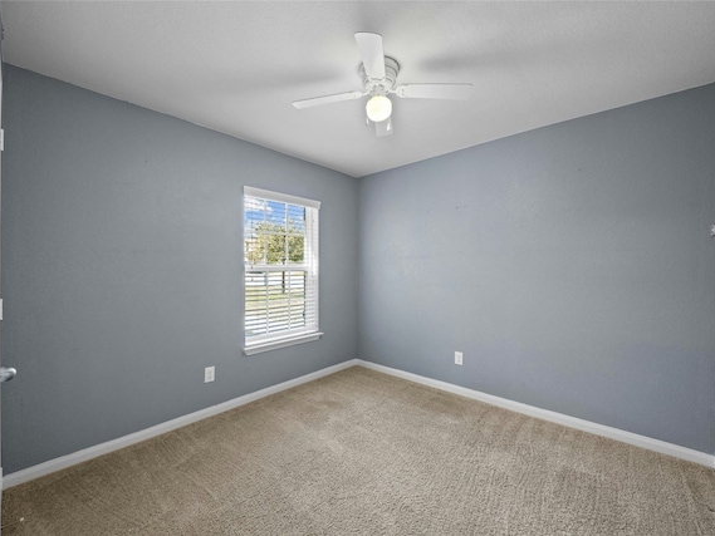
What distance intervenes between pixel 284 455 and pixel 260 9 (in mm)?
2544

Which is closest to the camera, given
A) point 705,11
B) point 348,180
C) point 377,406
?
point 705,11

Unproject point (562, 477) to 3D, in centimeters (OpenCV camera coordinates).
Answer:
(124, 127, 201)

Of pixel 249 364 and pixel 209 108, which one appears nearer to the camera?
pixel 209 108

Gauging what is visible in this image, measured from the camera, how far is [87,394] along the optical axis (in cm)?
215

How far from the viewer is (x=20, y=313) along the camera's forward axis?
1905 millimetres

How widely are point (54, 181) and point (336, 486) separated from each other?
8.26ft

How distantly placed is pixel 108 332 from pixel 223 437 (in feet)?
3.59

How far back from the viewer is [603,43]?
1.74 meters

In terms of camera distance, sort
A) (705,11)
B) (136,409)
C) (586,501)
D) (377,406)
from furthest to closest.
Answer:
(377,406), (136,409), (586,501), (705,11)

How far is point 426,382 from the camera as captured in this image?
138 inches

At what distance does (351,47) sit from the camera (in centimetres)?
175

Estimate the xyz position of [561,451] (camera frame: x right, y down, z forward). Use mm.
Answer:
(1400, 1263, 2285)

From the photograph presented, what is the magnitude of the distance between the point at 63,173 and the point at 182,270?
943mm

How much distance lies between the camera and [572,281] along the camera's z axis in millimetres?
2632

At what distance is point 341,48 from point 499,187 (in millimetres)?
1913

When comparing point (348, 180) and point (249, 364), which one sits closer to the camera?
point (249, 364)

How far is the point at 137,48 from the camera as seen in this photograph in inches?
69.5

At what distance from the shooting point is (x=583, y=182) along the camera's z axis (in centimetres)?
258

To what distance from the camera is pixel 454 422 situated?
2695 mm

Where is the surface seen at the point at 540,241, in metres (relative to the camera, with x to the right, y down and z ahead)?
(1.54, -0.22, 2.79)

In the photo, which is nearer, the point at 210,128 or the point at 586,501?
the point at 586,501

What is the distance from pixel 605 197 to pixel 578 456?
6.06ft
